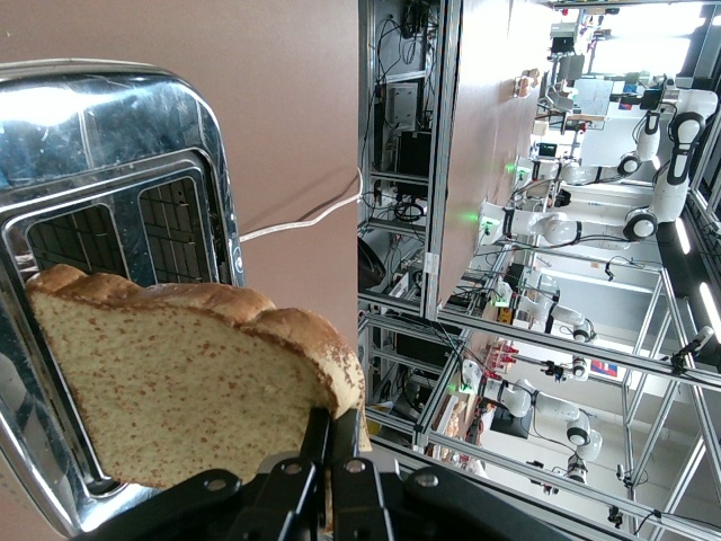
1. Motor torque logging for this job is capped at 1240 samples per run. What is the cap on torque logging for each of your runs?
1240 samples
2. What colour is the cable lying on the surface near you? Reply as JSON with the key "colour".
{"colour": "white"}
3. please estimate depth for the brown speckled bread slice at (180,378)
(Unit: millimetres) Roughly is fine. Just the number.
175
4. what is distance of the chrome-topped cream toaster at (107,224) to the camera
(Unit: millimetres) Roughly is fine. Just the number.
202
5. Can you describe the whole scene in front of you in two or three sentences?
My black gripper is holding a slice of bread over a shiny two-slot appliance on a plain brownish surface. Beyond the surface, there is a lab-like space with several white robot arms and metal frames, which appears turned on its side in my view.
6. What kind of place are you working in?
I am working in what looks like a robotics lab with metal frames and several robot arms.
7. How far apart, point to point, are the brown speckled bread slice at (180,378) and the point at (70,463) in millimetres? Roughly is fine. Just the number.
88
